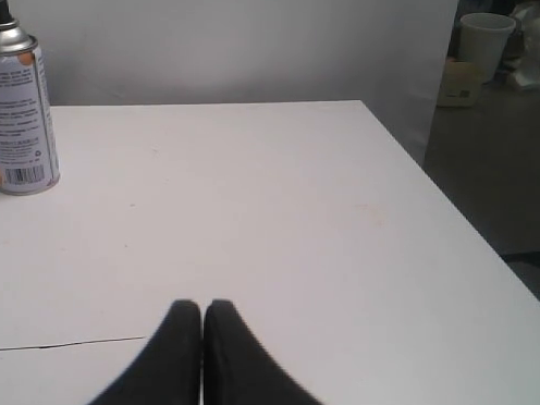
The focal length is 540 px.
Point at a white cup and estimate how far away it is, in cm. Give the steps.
Location: (486, 32)
Edges: (461, 34), (502, 52)
Apparent size = √((502 - 461)² + (52 - 34)²) = 45 px
Real size ≈ 22.5 cm
Distance = focal length · real size / apparent size = 540 · 22.5 / 45 = 270.0 cm
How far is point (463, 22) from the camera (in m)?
2.908
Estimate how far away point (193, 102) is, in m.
0.757
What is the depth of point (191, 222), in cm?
46.8
